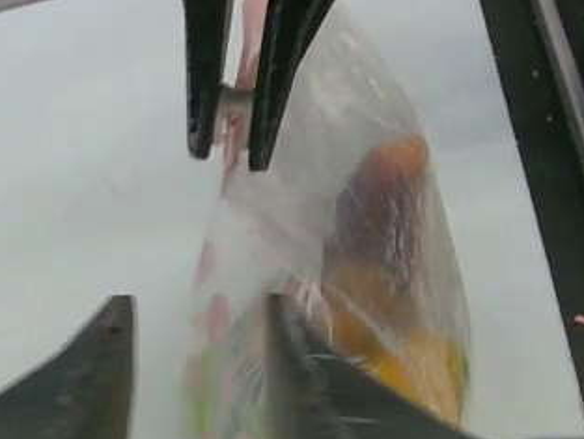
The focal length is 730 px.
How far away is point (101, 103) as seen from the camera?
24.69 inches

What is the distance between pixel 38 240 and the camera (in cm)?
56.0

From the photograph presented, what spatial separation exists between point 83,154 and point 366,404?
54.6 centimetres

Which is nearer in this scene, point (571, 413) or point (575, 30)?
point (571, 413)

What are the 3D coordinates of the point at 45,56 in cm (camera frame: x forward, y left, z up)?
(67.6, 23.5, 15.5)

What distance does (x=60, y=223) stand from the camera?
565 millimetres

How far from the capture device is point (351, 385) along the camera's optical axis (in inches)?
3.84

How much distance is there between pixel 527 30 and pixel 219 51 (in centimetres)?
47.1

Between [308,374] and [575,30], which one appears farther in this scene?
[575,30]

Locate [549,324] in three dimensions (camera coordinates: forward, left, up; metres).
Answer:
(0.452, -0.152, -0.062)

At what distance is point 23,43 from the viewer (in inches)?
27.33

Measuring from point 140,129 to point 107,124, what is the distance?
34 millimetres

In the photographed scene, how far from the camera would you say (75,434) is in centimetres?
7.8

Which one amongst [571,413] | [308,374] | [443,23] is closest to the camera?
[308,374]

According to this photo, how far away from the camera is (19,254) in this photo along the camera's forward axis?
556 millimetres

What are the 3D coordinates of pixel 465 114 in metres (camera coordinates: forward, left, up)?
(0.545, -0.124, 0.075)

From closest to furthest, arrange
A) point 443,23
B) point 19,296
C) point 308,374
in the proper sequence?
point 308,374, point 19,296, point 443,23

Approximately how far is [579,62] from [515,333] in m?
0.21

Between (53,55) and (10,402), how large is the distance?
645 mm

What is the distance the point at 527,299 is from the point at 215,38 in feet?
1.14

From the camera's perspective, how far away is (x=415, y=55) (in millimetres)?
584

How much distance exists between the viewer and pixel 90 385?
94 mm

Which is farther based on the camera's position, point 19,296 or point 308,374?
point 19,296
